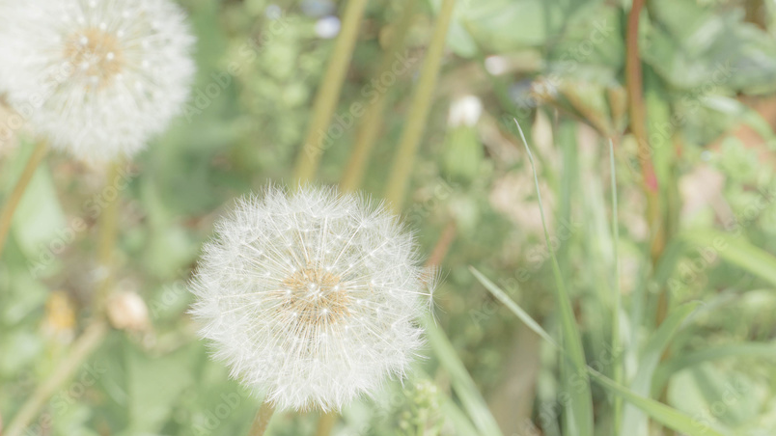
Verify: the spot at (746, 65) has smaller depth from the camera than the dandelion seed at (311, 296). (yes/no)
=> No.
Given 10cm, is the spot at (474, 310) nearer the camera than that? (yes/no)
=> No.
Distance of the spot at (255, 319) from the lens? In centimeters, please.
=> About 18.2cm.
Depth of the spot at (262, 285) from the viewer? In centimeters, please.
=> About 18.3cm.
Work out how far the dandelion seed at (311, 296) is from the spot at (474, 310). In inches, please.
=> About 6.2in.
